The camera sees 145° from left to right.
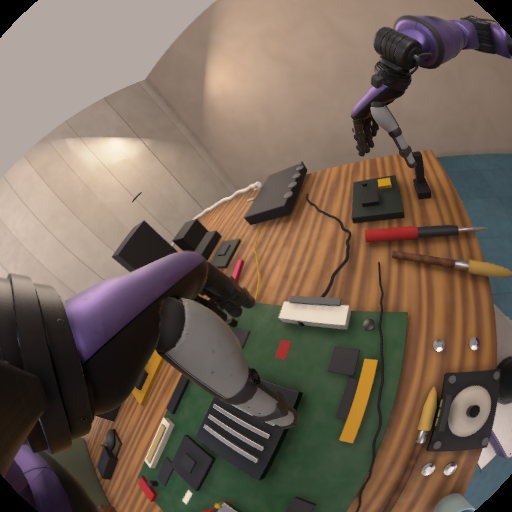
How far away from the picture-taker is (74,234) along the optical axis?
1402 millimetres

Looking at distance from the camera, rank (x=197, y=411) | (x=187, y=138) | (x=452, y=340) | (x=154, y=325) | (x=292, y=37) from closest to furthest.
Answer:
(x=154, y=325) → (x=452, y=340) → (x=197, y=411) → (x=292, y=37) → (x=187, y=138)

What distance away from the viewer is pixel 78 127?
1282 millimetres

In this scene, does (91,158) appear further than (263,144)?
No

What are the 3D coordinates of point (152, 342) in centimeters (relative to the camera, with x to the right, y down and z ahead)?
(-5.6, 4.7, 9.4)

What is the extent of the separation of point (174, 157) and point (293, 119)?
1573 millimetres

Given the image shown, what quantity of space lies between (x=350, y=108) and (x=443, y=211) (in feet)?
5.995

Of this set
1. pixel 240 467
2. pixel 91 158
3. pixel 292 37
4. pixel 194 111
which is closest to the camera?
pixel 240 467

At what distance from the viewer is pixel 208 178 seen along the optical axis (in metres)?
2.751

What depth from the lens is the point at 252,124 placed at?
213.4 centimetres

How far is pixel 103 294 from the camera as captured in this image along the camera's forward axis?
82 millimetres

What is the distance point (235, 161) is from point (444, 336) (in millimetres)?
2970

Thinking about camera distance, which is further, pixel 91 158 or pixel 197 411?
pixel 91 158

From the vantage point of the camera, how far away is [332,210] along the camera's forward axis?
725 millimetres

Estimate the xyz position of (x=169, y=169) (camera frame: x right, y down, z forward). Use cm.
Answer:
(-110.3, -110.3, 226.1)

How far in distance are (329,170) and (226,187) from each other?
2.343m

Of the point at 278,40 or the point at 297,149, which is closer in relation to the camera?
the point at 278,40

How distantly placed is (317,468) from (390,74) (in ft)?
2.710

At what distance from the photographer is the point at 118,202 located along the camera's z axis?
5.821ft

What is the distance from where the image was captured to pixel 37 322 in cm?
4.0

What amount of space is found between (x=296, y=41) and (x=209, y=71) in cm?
106.9

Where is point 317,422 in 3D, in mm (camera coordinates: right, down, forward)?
(128, 345, 307)

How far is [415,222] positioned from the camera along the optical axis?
1.556ft
